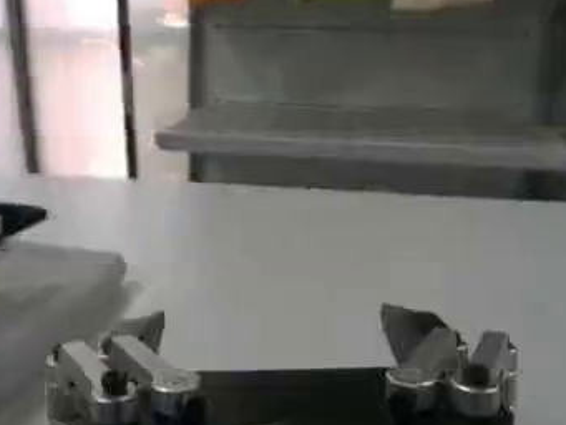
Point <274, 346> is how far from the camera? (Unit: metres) 0.337m
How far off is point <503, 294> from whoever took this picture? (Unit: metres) 0.406m
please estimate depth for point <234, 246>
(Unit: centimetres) 47.9cm
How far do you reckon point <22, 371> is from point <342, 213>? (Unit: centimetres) 34.9cm
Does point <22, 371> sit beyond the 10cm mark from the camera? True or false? True
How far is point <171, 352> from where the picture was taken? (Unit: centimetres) 32.7cm
